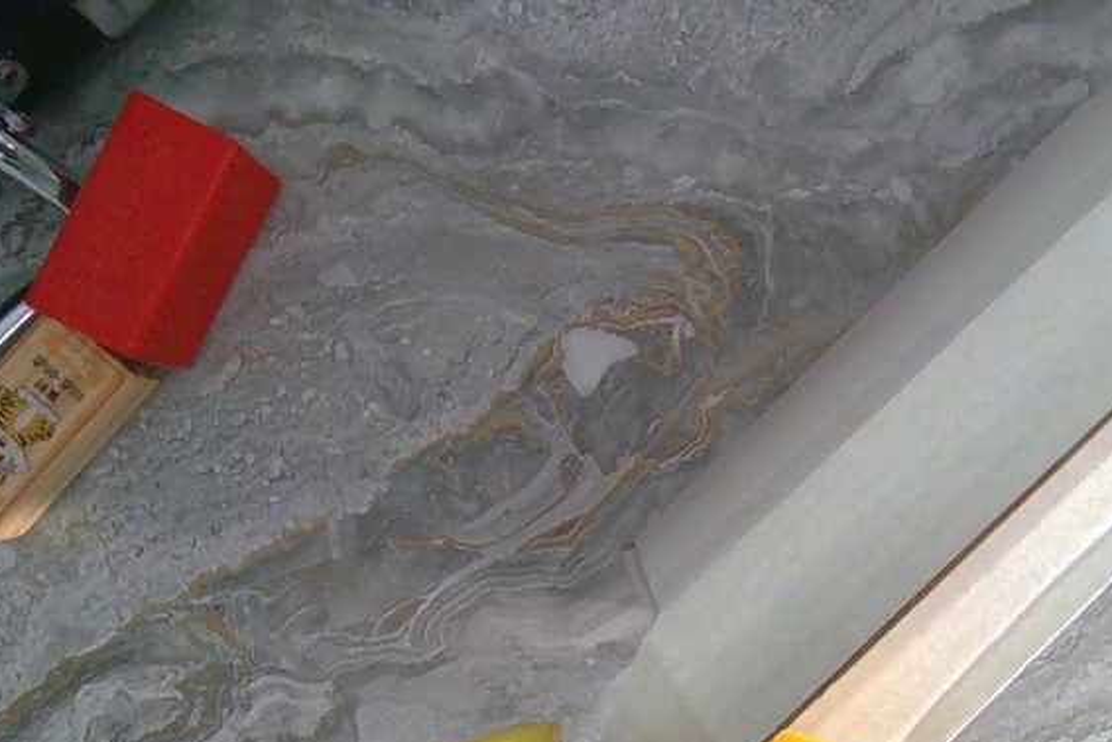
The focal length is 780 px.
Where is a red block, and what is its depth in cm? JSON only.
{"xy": [154, 241], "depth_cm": 18.9}
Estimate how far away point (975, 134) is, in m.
0.230
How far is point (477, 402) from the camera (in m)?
0.225
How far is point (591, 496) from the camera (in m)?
0.228
